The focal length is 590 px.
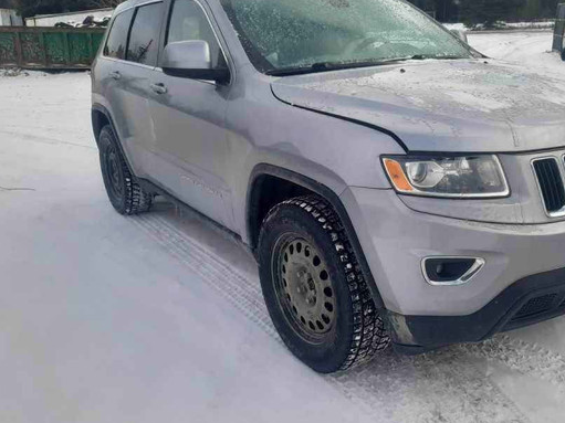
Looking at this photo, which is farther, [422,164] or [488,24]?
[488,24]

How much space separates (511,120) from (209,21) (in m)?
1.87

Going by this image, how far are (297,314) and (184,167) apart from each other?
1370 mm

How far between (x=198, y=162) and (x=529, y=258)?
204cm

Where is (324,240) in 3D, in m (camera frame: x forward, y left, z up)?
(2.47, -0.18, -0.12)

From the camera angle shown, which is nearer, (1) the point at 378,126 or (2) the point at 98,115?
(1) the point at 378,126

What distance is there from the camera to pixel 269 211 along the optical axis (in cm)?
289

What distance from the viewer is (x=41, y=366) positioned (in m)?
2.92

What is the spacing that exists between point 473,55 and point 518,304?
204cm

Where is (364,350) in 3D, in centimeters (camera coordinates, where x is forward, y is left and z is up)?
(256, -36, -61)

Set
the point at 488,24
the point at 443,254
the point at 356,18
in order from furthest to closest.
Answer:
the point at 488,24, the point at 356,18, the point at 443,254

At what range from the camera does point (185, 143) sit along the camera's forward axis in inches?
144

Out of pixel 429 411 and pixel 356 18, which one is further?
pixel 356 18

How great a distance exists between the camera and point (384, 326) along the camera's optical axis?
2.40m

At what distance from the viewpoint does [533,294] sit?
85.5 inches

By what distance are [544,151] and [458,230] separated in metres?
0.45

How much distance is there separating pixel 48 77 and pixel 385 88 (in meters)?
18.9

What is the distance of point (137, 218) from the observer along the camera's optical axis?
5.15m

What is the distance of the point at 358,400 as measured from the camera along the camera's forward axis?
259 centimetres

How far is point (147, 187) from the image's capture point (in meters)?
4.55

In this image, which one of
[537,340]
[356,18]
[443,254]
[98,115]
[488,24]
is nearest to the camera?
[443,254]

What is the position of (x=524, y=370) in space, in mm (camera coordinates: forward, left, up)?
(2713, -1130, -743)

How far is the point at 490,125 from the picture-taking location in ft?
7.03
